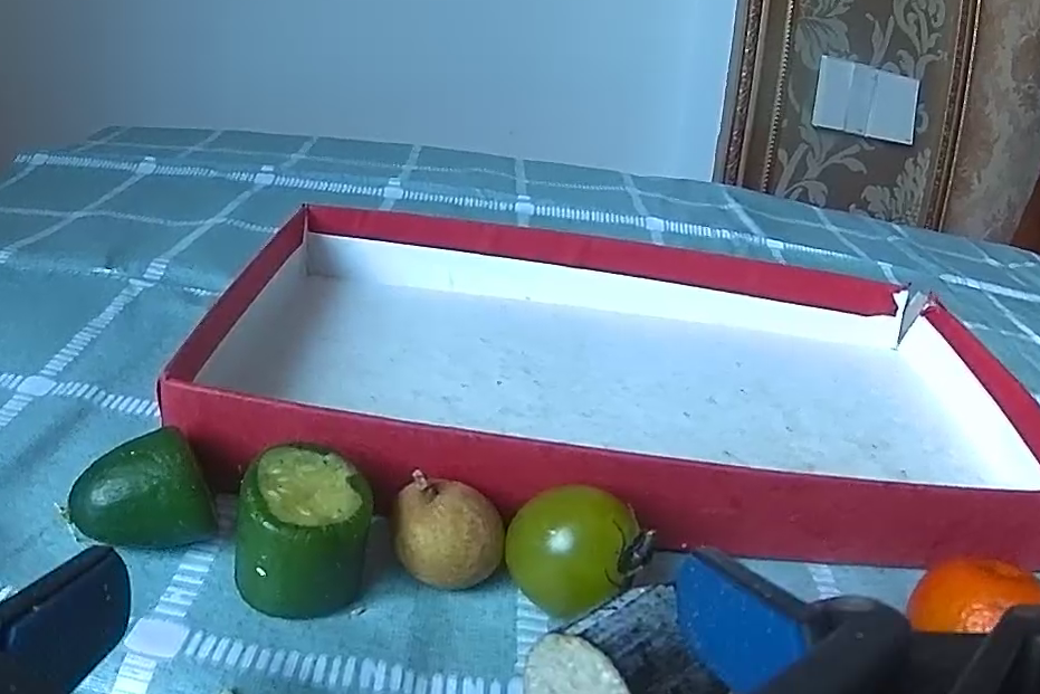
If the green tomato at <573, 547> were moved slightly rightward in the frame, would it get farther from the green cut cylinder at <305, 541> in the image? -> Yes
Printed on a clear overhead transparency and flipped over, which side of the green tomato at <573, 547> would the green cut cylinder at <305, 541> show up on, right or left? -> Right
